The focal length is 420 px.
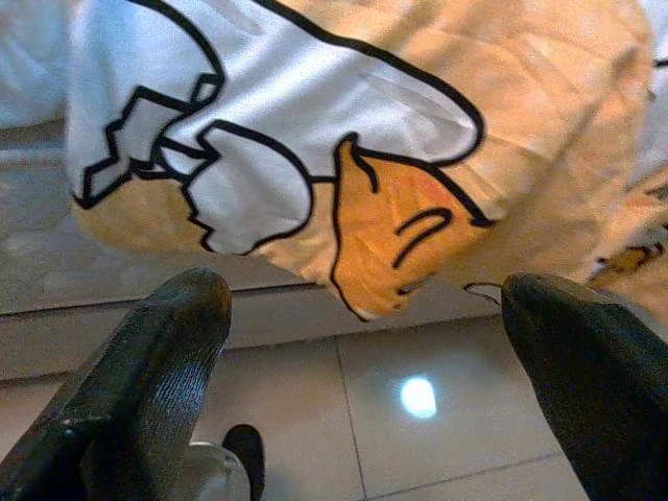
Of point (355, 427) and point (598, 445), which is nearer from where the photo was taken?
point (598, 445)

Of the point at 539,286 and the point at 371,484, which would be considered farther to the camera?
the point at 371,484

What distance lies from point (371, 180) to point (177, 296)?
0.707ft

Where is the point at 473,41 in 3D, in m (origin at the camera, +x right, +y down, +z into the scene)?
(0.080, -0.119, 0.237)

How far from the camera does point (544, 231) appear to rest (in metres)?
0.302

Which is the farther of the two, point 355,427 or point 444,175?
point 355,427

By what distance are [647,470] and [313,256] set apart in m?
0.263

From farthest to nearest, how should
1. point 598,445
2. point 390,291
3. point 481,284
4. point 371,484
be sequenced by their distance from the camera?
point 371,484 → point 481,284 → point 390,291 → point 598,445

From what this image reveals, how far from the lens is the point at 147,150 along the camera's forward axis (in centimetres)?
24.3

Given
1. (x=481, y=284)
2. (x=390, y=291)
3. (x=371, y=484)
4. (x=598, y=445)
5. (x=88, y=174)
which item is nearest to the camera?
(x=598, y=445)

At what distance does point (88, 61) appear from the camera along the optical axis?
0.213m

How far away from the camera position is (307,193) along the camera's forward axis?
291mm

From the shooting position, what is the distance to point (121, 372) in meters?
0.062

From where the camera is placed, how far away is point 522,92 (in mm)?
231

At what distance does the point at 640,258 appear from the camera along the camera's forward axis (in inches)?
21.69

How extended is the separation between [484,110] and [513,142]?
25 mm

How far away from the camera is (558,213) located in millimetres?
288

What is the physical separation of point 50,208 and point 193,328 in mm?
275

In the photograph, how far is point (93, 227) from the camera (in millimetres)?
271

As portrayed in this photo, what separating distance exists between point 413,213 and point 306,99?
9.6 centimetres

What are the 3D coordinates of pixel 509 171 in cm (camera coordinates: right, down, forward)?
(10.2, -4.6, 24.2)

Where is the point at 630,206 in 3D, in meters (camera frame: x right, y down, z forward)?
(0.269, -0.041, 0.378)

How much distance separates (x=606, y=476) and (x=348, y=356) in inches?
28.09
